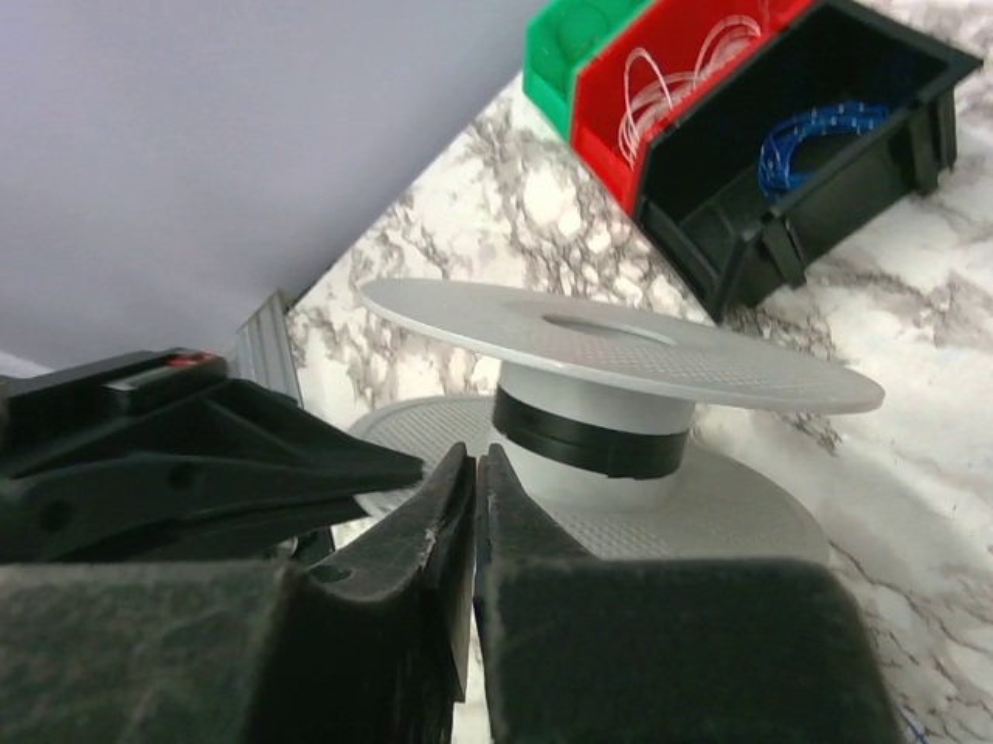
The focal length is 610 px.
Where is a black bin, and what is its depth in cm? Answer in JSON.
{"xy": [736, 244], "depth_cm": 35.1}
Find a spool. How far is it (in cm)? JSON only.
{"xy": [618, 487], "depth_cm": 21.7}
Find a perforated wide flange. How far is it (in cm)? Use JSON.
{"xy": [725, 510], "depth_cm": 23.6}
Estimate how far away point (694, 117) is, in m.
0.40
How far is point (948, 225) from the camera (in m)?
0.35
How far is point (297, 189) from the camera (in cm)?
74.2
